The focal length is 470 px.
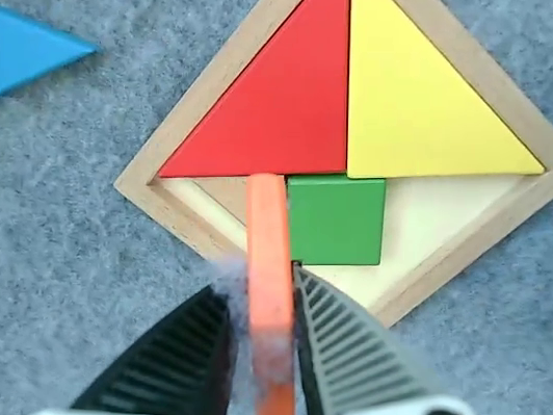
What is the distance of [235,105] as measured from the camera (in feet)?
0.519

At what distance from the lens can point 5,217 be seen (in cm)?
18.9

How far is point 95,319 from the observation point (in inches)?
8.04

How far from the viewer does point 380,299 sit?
0.191 m

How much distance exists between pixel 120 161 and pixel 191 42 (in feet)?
0.170

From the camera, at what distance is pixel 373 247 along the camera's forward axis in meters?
0.175

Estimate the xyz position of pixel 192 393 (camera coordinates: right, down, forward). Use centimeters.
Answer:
(-1.5, 3.4, 8.7)

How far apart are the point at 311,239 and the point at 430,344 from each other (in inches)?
3.01

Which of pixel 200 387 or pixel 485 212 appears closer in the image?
pixel 200 387

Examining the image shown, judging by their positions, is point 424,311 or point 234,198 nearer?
point 234,198

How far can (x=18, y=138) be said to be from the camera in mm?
176

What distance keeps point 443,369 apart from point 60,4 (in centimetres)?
20.7

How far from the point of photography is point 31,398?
0.738ft

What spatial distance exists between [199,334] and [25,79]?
0.112 metres

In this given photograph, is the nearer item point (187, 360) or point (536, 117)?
point (187, 360)

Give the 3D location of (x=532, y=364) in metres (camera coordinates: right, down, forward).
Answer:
(0.112, 0.069, 0.204)

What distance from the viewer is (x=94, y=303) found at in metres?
0.201

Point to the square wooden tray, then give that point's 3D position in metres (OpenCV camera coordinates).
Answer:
(135, 182), at (-0.051, -0.009, 0.172)
